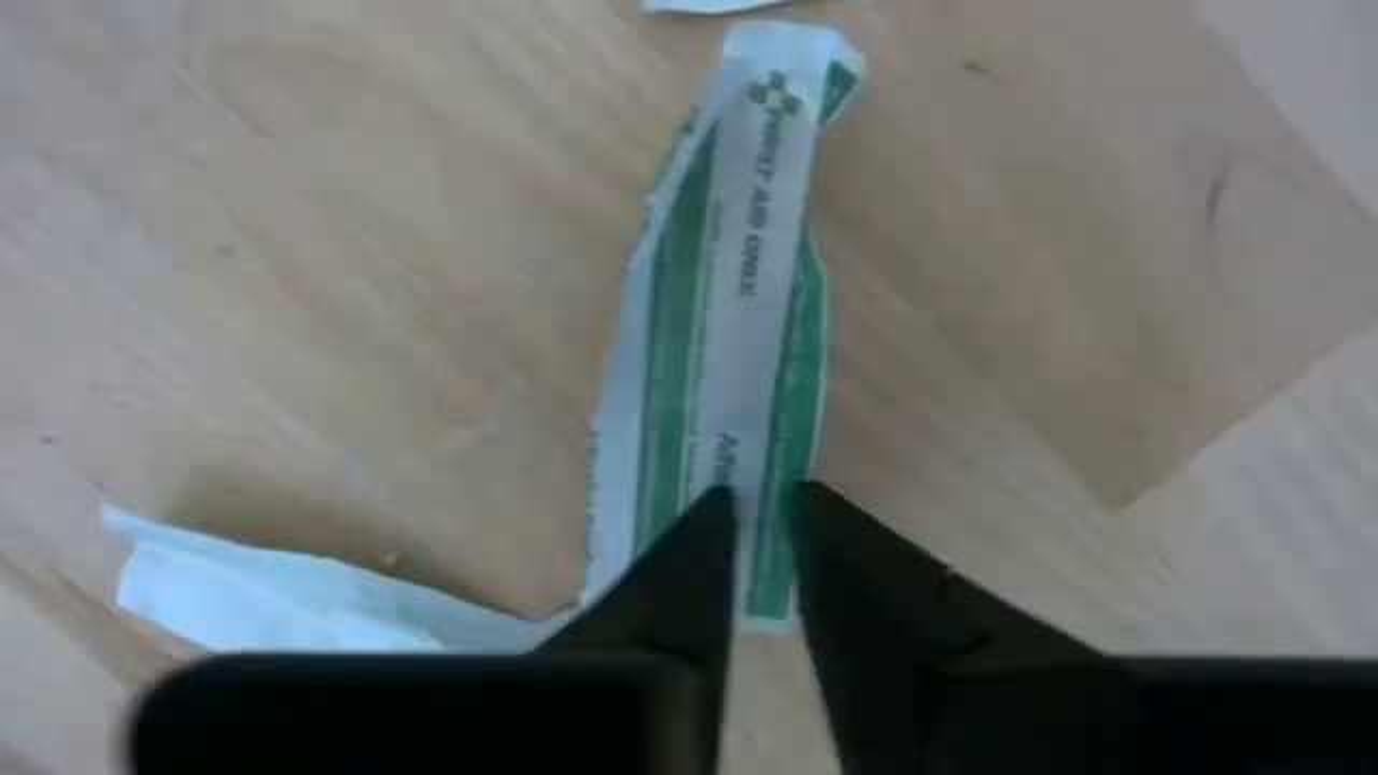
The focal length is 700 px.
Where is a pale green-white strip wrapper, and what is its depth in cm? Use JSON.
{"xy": [715, 384], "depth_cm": 9.1}
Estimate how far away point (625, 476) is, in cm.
9.9
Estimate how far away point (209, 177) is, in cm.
9.6
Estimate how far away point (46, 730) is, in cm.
13.5
